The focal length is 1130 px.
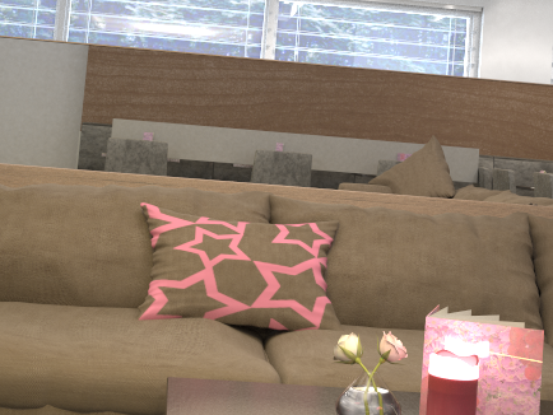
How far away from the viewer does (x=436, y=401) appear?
1.46 metres

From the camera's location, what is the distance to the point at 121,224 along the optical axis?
257 centimetres

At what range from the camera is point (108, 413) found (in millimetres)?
2066

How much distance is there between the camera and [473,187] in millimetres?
2965

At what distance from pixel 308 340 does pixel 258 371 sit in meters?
0.29

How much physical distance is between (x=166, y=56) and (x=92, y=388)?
1.08 metres

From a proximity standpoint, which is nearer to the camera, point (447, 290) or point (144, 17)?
point (447, 290)

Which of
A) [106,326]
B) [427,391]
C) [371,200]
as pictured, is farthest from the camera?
[371,200]

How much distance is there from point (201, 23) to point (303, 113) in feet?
22.0

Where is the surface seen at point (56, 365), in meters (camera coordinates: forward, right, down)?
(2.07, -0.39, 0.28)

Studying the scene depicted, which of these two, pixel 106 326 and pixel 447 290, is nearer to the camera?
pixel 106 326

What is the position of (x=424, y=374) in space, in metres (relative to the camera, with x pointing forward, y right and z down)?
(1.57, 0.20, 0.22)

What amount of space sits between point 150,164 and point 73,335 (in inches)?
28.5

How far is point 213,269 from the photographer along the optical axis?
247 centimetres

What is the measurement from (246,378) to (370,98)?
1073mm

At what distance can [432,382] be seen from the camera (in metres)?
1.46

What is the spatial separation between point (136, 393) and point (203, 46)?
759cm

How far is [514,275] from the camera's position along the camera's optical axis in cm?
266

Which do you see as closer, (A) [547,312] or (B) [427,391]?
(B) [427,391]

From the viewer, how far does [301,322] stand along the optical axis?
248cm

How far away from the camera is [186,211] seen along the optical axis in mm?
2607

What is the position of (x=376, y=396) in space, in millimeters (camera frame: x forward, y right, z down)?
(1573, 135, 252)

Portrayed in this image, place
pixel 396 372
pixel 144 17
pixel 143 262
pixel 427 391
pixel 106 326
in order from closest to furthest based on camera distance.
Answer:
pixel 427 391, pixel 396 372, pixel 106 326, pixel 143 262, pixel 144 17
